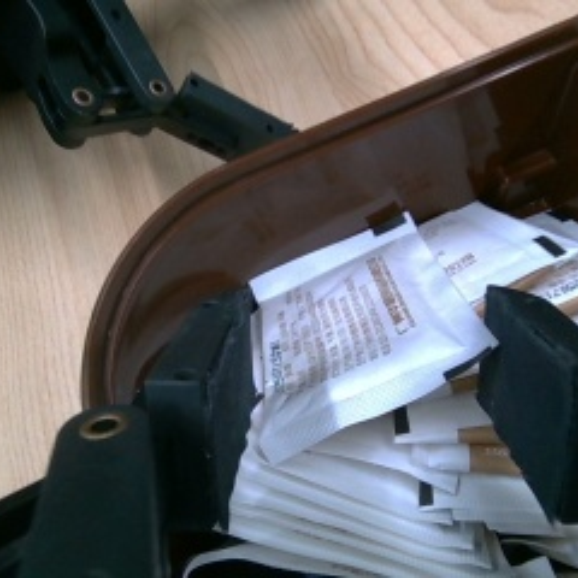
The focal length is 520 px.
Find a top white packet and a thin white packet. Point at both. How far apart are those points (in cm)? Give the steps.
Top white packet: at (369, 321), depth: about 11.9 cm
Thin white packet: at (492, 251), depth: about 12.7 cm
Offset in the image plane: about 3.5 cm
Depth offset = 12.7 - 11.9 = 0.8 cm
Total distance = sqrt(offset in the image plane^2 + depth offset^2) = sqrt(3.5^2 + 0.8^2) = 3.6 cm
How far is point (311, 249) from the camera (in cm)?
14.6
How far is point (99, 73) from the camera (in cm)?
14.4
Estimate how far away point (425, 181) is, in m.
0.140
